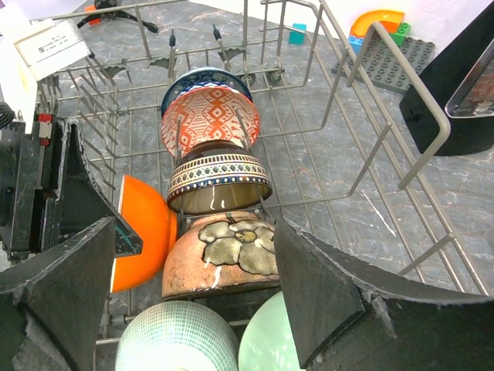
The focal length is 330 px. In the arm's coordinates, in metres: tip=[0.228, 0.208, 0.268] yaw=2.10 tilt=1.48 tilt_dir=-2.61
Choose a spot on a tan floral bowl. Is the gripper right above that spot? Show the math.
Tan floral bowl: pixel (220, 260)
Where the gripper would land: (214, 297)
Gap right in the image ≈ 0.006 m
Gap up in the image ≈ 0.024 m
Image right, in the arm's axes = (cos(yaw), sin(yaw)) = (cos(2.10), sin(2.10)) = (-0.505, 0.863)
Image up, in the arm's axes = (-sin(yaw), cos(yaw)) = (-0.863, -0.505)
Move = gap right × image right + gap up × image up = 0.006 × (-0.505, 0.863) + 0.024 × (-0.863, -0.505) = (-0.024, -0.007) m
New position = tip + move = (0.228, 0.208) + (-0.024, -0.007) = (0.204, 0.201) m
Length of the move = √((-0.024)² + (-0.007)²) = 0.025 m
Lined up (within 0.02 m)? 0.025 ≥ 0.02, so no
